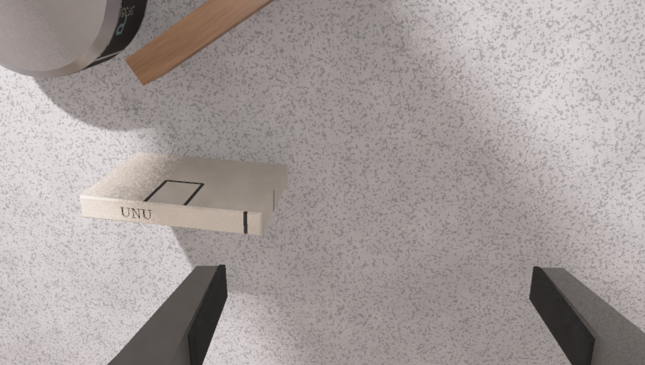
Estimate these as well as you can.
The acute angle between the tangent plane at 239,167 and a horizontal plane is 90 degrees.
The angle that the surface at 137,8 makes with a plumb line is 0 degrees.
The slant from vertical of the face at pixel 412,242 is 90 degrees.
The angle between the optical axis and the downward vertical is 24 degrees.
